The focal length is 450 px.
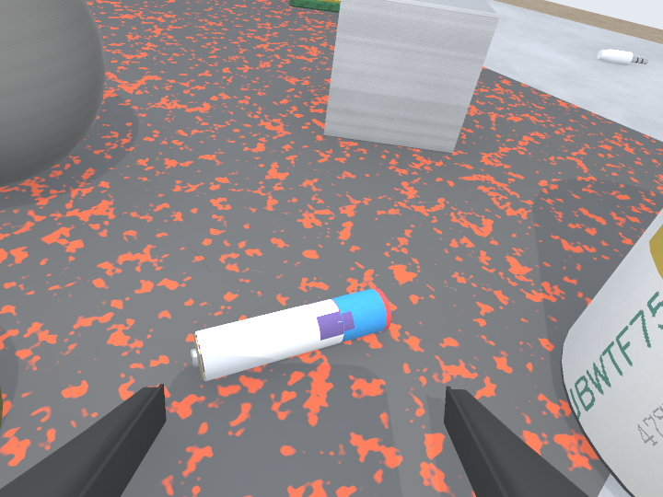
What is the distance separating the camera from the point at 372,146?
0.596 ft

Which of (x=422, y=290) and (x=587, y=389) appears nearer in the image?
(x=587, y=389)

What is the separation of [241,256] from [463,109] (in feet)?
0.34

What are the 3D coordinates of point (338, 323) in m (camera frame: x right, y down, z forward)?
(0.002, 0.017, 0.100)

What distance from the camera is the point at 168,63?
218 mm

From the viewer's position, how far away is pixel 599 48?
0.35m

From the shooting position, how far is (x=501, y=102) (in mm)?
235

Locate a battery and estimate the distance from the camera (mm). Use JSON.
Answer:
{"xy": [288, 332], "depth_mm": 96}

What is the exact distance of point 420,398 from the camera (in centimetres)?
9.9

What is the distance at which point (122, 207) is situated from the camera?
0.440ft

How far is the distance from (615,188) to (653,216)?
1.9 centimetres

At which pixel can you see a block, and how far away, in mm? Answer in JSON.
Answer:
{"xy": [407, 70], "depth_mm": 163}

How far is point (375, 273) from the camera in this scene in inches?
4.99

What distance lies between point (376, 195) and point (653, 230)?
0.09m

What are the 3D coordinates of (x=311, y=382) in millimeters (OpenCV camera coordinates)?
(-4, 29, 99)

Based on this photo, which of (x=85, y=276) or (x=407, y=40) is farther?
(x=407, y=40)

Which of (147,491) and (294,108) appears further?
(294,108)

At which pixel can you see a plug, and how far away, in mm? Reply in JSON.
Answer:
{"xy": [619, 57], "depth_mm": 316}

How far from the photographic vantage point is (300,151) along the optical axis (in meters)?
0.17

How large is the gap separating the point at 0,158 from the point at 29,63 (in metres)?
0.03
